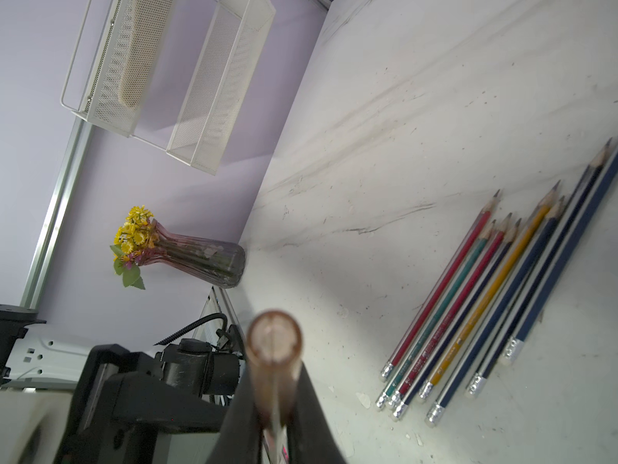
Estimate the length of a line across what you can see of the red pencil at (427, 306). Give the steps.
Real size ≈ 18.8 cm
Edges: (382, 379), (500, 190)
Size in pixels = √((500 - 382)² + (379 - 190)²) = 223 px
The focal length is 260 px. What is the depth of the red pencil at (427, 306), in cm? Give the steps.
Depth = focal length · real size / size in pixels = 260 · 18.8 / 223 = 21.9 cm
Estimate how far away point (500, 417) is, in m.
0.178
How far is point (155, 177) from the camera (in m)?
0.617
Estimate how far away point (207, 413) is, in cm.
13.7
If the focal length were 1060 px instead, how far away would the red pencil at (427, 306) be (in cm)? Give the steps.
Depth = focal length · real size / size in pixels = 1060 · 18.8 / 223 = 89.4 cm
